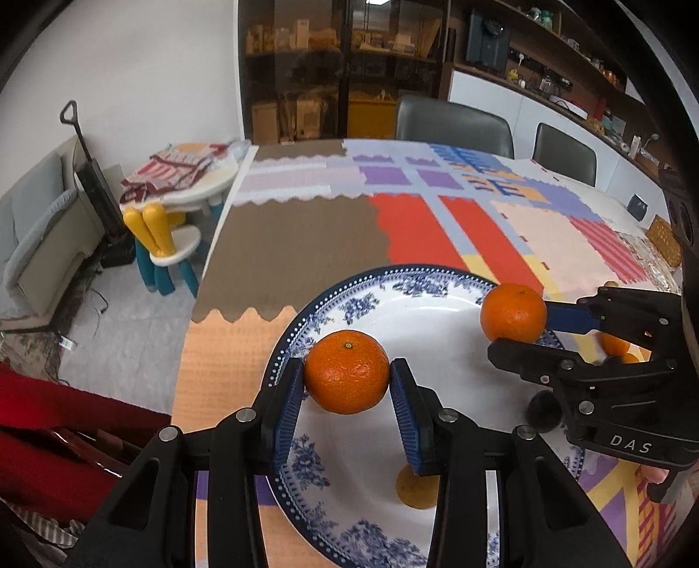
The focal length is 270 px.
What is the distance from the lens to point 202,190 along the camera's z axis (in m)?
0.836

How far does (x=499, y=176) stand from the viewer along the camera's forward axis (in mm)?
420

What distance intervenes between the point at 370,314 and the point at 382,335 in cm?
1.7

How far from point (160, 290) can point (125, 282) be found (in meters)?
0.385

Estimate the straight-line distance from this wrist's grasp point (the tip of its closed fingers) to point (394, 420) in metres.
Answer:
0.043

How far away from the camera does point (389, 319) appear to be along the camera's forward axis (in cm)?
18.1

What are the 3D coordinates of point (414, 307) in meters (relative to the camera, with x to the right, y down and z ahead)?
(0.049, 0.007, 0.188)

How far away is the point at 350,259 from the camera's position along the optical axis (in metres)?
0.228

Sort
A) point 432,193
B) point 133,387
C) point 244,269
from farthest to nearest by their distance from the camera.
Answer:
1. point 133,387
2. point 432,193
3. point 244,269

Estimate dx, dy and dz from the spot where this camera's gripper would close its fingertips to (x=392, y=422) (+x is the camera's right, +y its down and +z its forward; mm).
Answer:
(26, 35, 6)

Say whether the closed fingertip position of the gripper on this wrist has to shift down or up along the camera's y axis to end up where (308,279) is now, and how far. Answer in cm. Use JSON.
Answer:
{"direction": "up", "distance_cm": 4.9}

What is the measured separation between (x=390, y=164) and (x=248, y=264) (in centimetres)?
29.5

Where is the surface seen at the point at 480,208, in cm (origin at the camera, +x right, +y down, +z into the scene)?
(17.8, -11.8, 31.3)

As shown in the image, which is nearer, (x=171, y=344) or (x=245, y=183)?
(x=245, y=183)

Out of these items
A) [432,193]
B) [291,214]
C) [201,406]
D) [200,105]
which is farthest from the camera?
[200,105]

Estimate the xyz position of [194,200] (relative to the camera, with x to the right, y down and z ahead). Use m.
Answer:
(-0.568, -0.362, 0.840)

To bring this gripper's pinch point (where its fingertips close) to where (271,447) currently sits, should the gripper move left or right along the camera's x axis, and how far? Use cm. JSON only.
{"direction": "left", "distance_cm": 2.1}

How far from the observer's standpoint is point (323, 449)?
0.398 ft

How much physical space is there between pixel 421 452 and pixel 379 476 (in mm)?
70

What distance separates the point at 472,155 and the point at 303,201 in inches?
17.23

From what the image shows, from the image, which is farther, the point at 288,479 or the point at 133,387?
the point at 133,387

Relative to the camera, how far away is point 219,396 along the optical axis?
140mm

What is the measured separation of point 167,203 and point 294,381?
1.046 meters

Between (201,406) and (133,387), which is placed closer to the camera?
(201,406)

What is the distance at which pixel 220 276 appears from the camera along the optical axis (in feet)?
0.679

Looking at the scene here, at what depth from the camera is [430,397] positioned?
0.087 metres

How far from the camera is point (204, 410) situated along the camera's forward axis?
0.436 ft
